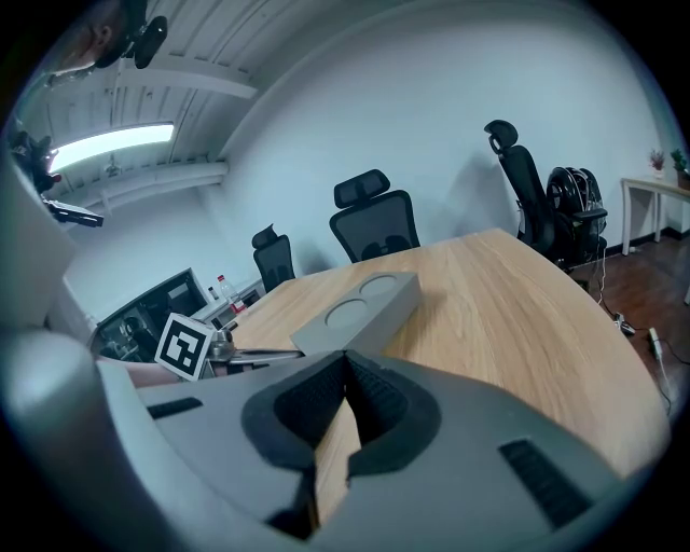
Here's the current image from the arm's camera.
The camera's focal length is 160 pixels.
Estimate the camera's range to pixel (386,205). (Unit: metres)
0.95

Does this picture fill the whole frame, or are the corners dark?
The corners are dark.

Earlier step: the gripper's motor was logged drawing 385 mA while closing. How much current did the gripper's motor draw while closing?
It drew 385 mA while closing.

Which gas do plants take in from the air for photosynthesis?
Carbon dioxide.

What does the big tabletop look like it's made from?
Wood, or a wood-look laminate.

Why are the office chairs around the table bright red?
They aren't red; they're black.

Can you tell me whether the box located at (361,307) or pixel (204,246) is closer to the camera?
box located at (361,307)

